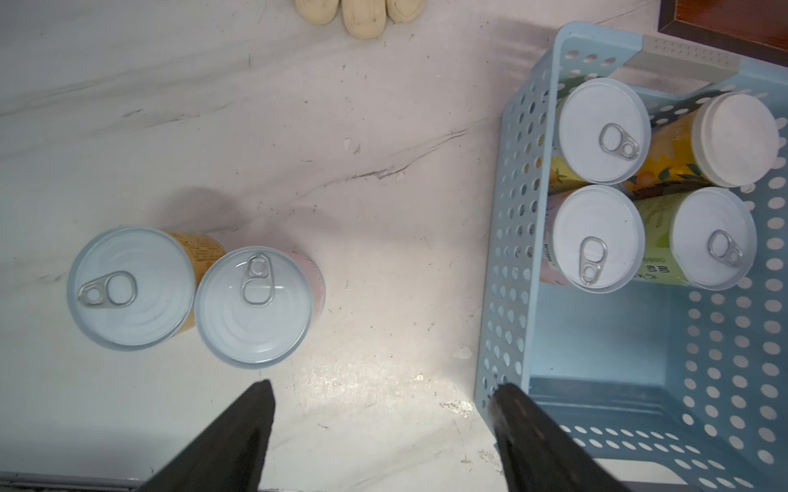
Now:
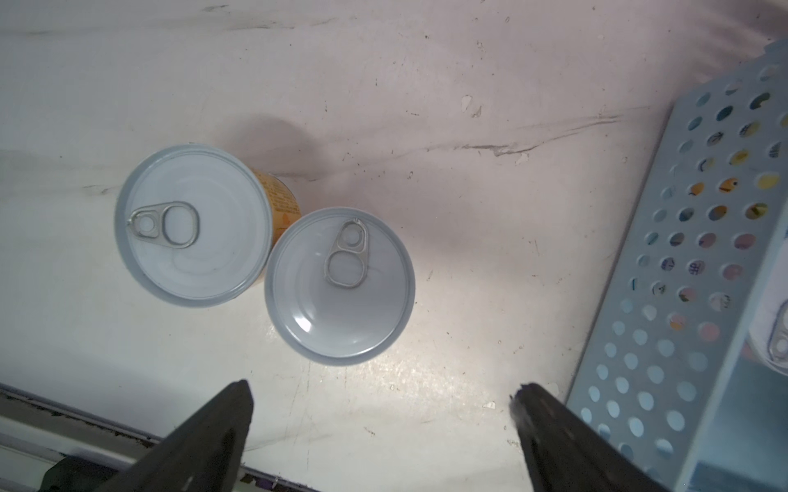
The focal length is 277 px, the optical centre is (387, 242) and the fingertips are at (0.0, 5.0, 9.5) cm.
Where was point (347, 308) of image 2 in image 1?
[264, 321]
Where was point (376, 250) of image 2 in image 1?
[278, 272]
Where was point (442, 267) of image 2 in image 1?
[355, 275]
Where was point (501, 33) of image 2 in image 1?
[363, 88]
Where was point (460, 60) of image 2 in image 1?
[336, 114]
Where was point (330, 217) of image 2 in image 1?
[239, 256]
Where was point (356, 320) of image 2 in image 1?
[273, 328]
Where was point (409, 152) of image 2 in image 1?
[310, 190]
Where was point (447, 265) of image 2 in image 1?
[359, 272]
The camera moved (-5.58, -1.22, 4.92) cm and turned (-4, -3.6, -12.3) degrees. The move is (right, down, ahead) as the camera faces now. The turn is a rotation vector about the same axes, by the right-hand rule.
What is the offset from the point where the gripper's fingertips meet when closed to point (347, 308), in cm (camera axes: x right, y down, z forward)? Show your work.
Same point in image 1: (264, 321)
Lens distortion: small
Corrected for the turn = (264, 321) rotated by (4, 3.6, 12.3) degrees = (274, 274)
Disparity in x = 274 - 347 = -73 px
Pixels from centre = 274 - 387 = -113 px
Depth = (focal length × move right - pixels from centre × move ahead) / disparity = (277 × (-5.58) - (-113) × 4.92) / (-73) = (-1545.66 - (-555.96)) / (-73) = -989.7 / (-73) = 13.6 cm
Right of the camera ≈ -2.0 cm
Down from the camera ≈ 3.0 cm
Offset = (right, down, depth) - fingertips = (-2.0, 3.0, 13.6) - (0.0, 5.0, 9.5) = (-2.0, -2.0, 4.1) cm
Is that point where the fingertips would close? no
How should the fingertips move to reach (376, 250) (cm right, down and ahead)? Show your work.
Same point in image 1: (278, 272)
Lens distortion: small
Corrected for the turn = (278, 272) rotated by (4, 3.6, 12.3) degrees = (296, 231)
Disparity in x = 296 - 376 = -80 px
Pixels from centre = 296 - 387 = -91 px
Depth = (focal length × move right - pixels from centre × move ahead) / disparity = (277 × (-5.58) - (-91) × 4.92) / (-80) = (-1545.66 - (-447.72)) / (-80) = -1097.94 / (-80) = 13.7 cm
Right of the camera = (x - centre x) × depth / focal length = (376 - 387) × 13.7 / 277 = -0.5 cm
Down from the camera = (y - centre y) × depth / focal length = (250 - 242) × 13.7 / 277 = 0.4 cm
Offset = (right, down, depth) - fingertips = (-0.5, 0.4, 13.7) - (0.0, 5.0, 9.5) = (-0.5, -4.6, 4.2) cm
Is that point where the fingertips would close? no
